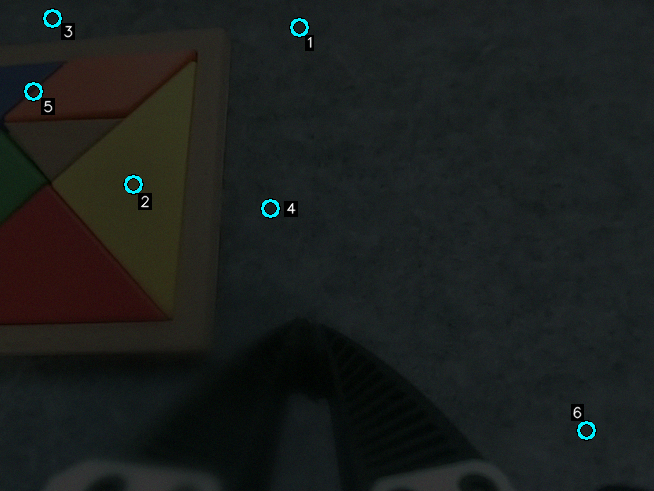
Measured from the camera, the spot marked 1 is 18.1cm away.
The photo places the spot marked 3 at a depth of 19.5cm.
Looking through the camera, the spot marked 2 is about 15.9cm away.
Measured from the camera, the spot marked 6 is 13.4cm away.
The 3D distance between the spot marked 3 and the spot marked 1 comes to 10.8cm.
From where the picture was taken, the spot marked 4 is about 16.2cm away.
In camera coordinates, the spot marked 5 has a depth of 17.6cm.
